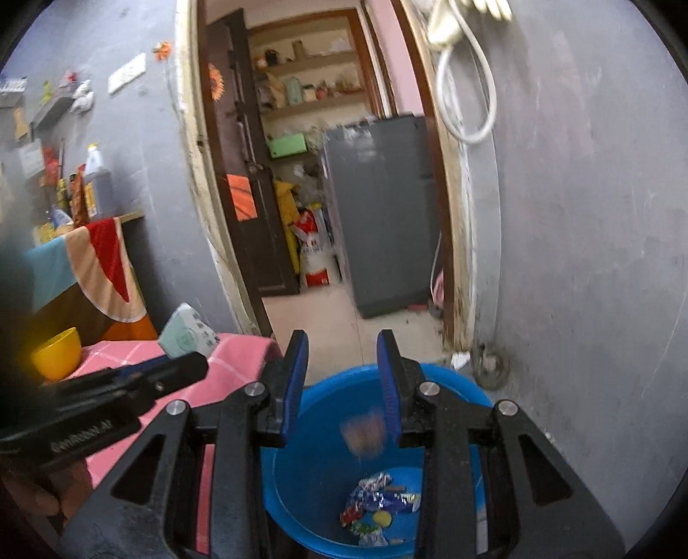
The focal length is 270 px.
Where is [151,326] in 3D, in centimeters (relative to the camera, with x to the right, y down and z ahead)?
(-51.8, 14.7, 58.4)

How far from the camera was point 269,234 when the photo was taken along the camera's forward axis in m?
1.502

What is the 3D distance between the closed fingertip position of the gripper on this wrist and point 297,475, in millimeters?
275

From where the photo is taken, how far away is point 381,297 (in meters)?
1.179

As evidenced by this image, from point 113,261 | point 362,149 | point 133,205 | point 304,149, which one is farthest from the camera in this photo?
point 304,149

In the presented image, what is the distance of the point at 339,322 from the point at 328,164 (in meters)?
0.721

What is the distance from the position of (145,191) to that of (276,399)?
32.61 inches

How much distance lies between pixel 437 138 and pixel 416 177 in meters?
0.337

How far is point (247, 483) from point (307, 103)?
2043 millimetres

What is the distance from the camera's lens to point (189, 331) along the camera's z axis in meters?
0.143

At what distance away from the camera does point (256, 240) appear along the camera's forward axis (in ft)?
4.941

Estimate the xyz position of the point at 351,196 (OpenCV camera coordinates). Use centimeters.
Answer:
(4.9, -30.3, 100.7)

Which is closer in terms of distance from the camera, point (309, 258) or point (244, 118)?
point (244, 118)

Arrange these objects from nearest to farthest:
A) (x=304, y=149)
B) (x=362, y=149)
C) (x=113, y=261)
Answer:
(x=113, y=261) < (x=362, y=149) < (x=304, y=149)

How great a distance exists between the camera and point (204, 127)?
1.984 feet

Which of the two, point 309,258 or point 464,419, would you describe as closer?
point 464,419

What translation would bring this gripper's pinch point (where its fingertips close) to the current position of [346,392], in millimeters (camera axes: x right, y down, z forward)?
(9, 131, 218)

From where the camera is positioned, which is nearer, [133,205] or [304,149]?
[133,205]

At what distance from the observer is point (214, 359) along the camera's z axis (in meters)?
0.282

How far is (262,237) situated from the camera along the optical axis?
150.3 centimetres

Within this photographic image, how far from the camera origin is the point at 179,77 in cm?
50.0

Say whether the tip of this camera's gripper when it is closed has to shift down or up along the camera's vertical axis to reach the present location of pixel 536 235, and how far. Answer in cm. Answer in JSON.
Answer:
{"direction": "up", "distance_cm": 13.0}

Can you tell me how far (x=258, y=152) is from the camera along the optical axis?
4.407ft

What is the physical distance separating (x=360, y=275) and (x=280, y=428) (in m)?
1.068

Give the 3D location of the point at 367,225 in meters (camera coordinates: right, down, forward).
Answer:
(0.111, -0.193, 1.052)

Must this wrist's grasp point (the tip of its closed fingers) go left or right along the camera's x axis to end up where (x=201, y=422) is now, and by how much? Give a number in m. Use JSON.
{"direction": "left", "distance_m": 0.043}

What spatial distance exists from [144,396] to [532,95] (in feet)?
2.398
